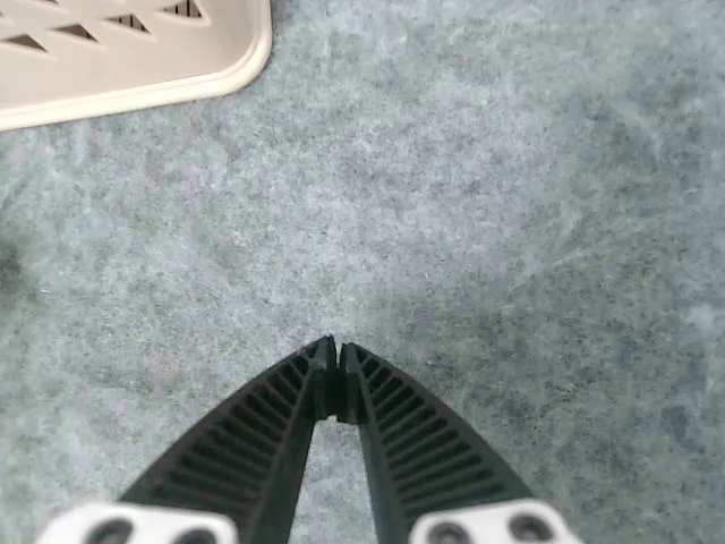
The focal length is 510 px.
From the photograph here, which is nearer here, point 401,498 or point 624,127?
point 401,498

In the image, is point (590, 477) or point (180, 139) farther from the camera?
point (180, 139)

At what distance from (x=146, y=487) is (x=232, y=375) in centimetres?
7.5

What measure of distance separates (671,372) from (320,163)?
0.116m

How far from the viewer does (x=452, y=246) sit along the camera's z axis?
0.493ft

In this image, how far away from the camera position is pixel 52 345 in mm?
162

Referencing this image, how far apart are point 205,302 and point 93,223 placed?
0.049 meters

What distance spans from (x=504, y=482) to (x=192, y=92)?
152mm

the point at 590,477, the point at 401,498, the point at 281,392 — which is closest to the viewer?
the point at 401,498

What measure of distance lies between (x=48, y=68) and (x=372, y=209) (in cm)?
10.4

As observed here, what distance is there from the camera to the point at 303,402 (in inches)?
4.12

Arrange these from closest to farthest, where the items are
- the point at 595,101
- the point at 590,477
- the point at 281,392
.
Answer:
1. the point at 281,392
2. the point at 590,477
3. the point at 595,101

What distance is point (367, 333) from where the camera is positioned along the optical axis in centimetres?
14.9

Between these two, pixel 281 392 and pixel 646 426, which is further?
pixel 646 426

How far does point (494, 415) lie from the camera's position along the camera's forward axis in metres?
0.138

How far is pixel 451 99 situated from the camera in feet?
0.523

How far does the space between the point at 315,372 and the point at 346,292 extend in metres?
0.041

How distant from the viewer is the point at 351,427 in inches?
5.60

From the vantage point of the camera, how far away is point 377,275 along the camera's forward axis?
152 millimetres

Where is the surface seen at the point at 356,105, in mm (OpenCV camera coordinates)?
(-5, -53, 164)

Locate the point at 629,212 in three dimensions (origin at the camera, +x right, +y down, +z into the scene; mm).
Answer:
(72, -17, 144)

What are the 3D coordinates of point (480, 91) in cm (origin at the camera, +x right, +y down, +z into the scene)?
(3.3, -5.6, 15.8)

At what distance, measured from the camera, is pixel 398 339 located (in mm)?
147
